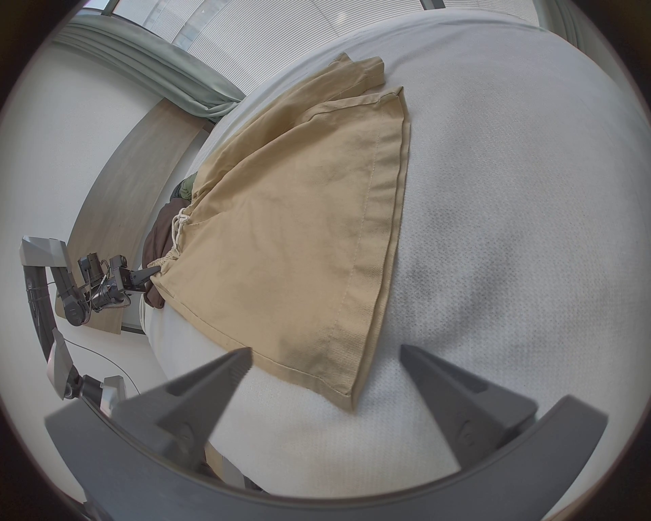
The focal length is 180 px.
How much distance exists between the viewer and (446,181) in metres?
0.08

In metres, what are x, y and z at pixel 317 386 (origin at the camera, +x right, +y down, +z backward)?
(-0.004, 0.074, -0.090)

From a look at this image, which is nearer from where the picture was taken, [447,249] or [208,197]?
[447,249]

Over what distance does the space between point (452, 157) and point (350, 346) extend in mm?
127

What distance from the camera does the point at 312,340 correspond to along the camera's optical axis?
10.1 cm

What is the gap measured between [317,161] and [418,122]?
0.09 meters

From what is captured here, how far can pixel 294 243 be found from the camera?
0.448ft

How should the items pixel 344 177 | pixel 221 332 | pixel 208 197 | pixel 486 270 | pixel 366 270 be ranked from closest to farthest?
pixel 486 270 < pixel 366 270 < pixel 344 177 < pixel 221 332 < pixel 208 197

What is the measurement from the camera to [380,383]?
0.07 m

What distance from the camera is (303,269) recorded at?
0.12 meters

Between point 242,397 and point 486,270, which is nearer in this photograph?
point 486,270

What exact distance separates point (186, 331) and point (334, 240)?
261mm

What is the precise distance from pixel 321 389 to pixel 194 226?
33.3 centimetres

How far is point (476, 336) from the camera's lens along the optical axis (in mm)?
58

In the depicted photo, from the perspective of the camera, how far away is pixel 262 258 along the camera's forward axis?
15.2 centimetres

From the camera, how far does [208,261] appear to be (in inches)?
8.26

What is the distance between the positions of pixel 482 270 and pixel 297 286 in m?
0.11

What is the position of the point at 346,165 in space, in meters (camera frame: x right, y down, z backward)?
(0.017, -0.078, -0.132)

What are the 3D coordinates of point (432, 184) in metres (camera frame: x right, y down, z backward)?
(0.063, -0.045, -0.088)

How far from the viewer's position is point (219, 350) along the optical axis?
0.15 meters

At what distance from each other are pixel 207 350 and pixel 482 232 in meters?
0.26

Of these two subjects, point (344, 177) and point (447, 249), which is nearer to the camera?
point (447, 249)

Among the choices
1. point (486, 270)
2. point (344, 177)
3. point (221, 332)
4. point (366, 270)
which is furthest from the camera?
point (221, 332)
